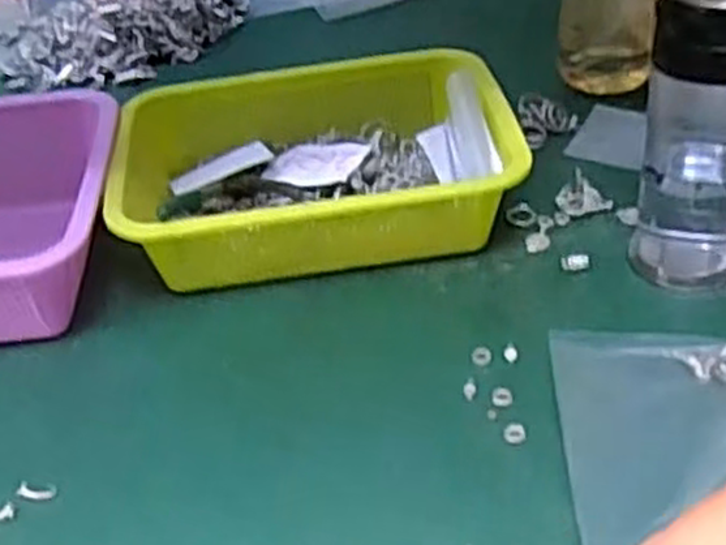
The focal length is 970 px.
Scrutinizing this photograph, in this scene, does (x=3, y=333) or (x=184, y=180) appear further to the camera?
(x=184, y=180)

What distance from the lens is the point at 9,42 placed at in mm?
959

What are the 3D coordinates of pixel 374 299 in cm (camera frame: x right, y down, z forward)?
(0.7, 1.7, 62.3)

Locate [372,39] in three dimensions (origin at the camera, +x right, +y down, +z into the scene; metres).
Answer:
(0.009, -0.219, 0.913)

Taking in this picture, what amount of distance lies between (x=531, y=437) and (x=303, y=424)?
126 millimetres

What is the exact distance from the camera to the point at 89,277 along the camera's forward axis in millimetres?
648

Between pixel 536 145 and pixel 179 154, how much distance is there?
27.2 cm

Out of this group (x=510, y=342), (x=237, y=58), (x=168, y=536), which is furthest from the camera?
(x=237, y=58)

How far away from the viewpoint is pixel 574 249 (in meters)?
0.64

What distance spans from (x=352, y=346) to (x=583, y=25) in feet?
1.17

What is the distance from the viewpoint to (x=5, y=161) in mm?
749

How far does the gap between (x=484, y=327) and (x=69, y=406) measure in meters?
0.25

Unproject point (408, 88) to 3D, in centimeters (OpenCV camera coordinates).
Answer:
(3.4, -13.6, 71.7)

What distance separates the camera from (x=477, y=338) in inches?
22.78

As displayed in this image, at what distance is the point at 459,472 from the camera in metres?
0.50

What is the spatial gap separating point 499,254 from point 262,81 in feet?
0.72

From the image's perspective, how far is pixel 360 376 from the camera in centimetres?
56.7

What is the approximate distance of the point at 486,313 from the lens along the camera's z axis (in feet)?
1.96

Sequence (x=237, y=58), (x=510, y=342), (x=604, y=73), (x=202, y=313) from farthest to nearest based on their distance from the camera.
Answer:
(x=237, y=58), (x=604, y=73), (x=202, y=313), (x=510, y=342)

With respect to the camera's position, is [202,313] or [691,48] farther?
[202,313]

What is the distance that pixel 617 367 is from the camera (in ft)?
1.79

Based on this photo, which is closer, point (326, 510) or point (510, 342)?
point (326, 510)

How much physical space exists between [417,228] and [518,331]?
9.2 centimetres
